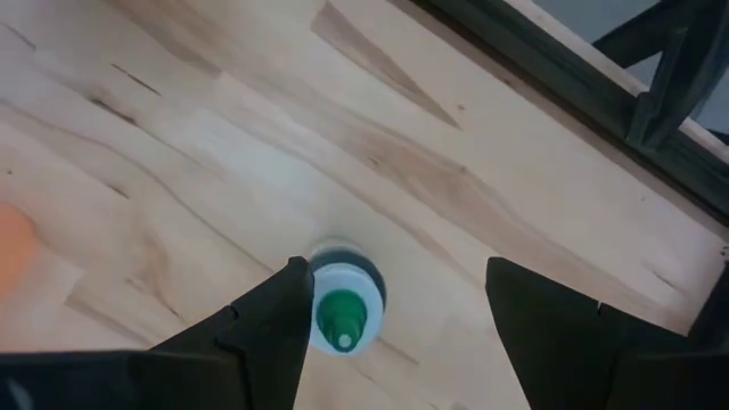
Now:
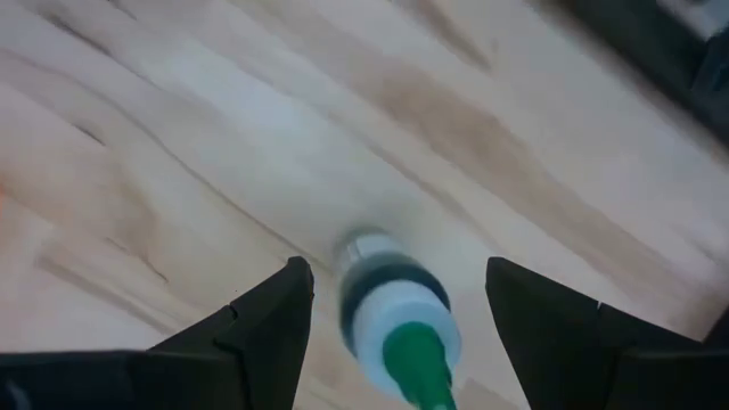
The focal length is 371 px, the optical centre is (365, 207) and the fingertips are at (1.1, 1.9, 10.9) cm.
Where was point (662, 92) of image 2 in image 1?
[606, 140]
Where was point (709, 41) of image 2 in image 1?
[638, 96]
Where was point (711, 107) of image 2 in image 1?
[646, 151]
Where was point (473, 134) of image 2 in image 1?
[445, 182]
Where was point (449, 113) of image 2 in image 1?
[424, 164]
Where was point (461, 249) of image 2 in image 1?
[436, 280]
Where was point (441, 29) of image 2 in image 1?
[416, 97]
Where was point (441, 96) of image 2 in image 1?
[417, 151]
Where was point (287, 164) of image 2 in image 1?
[282, 209]
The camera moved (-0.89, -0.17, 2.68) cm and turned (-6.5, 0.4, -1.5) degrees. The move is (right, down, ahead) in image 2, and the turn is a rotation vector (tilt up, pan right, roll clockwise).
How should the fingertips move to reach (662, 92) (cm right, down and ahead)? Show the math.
Match in image 1: (606, 140)
Lens distortion: small
With the camera's turn undone = (606, 140) rotated by (6.5, -0.4, 1.5) degrees = (611, 102)
Disparity in x = 611 - 662 = -51 px
Pixels from centre = 611 - 365 = 246 px
Depth = (focal length * move right - pixels from centre * move ahead) / disparity = (371 * (-0.89) - 246 * 2.68) / (-51) = (-330.19 - 659.28) / (-51) = -989.47 / (-51) = 19.4 cm
Right of the camera ~ 15.7 cm
Down from the camera ~ -6.1 cm
From the fingertips = (right, down, depth) - fingertips = (15.7, -6.1, 19.4) - (1.1, 1.9, 10.9) = (14.6, -8.0, 8.5) cm
Would the fingertips close on that exact spot? no
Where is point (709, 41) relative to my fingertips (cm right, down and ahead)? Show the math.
Match in image 1: (638, 96)
Lens distortion: small
With the camera's turn undone = (638, 96) rotated by (6.5, -0.4, 1.5) degrees = (648, 57)
Disparity in x = 648 - 709 = -61 px
Pixels from centre = 648 - 365 = 283 px
Depth = (focal length * move right - pixels from centre * move ahead) / disparity = (371 * (-0.89) - 283 * 2.68) / (-61) = (-330.19 - 758.44) / (-61) = -1088.63 / (-61) = 17.8 cm
Right of the camera = (x - centre x) * depth / focal length = (709 - 365) * 17.8 / 371 = 16.5 cm
Down from the camera = (y - centre y) * depth / focal length = (41 - 207) * 17.8 / 371 = -8.0 cm
From the fingertips = (right, down, depth) - fingertips = (16.5, -8.0, 17.8) - (1.1, 1.9, 10.9) = (15.4, -9.9, 6.9) cm
Would the fingertips close on that exact spot? no
